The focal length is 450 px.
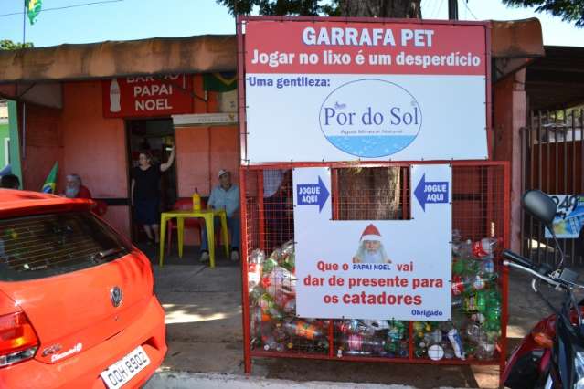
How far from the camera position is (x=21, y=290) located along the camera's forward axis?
85.4 inches

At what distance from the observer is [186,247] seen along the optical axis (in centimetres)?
812

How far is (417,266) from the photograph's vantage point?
10.5ft

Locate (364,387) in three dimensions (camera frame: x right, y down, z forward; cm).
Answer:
(51, 136, 319)

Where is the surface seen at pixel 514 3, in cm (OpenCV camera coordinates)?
(425, -365, 862)

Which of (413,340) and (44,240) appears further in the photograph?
(413,340)

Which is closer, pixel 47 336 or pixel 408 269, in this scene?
pixel 47 336

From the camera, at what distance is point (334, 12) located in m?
9.93

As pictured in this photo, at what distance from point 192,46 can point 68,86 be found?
164 inches

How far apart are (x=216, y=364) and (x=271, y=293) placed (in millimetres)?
763

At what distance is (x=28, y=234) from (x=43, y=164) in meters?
6.36

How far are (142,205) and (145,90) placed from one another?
2.05 m

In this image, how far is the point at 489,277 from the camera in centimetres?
335

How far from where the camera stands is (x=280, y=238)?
146 inches

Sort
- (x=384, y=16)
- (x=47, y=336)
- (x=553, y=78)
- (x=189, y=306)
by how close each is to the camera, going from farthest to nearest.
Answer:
(x=553, y=78) → (x=189, y=306) → (x=384, y=16) → (x=47, y=336)

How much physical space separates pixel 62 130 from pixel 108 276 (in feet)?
22.8

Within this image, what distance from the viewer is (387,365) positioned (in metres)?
3.60

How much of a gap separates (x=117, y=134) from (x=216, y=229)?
111 inches

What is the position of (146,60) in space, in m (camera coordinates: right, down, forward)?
(-1.81, -1.67, 5.64)

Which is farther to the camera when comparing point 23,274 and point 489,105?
point 489,105

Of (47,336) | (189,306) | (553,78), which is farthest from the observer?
(553,78)

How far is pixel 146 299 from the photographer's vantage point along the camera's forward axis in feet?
10.0

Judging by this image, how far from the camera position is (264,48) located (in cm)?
320
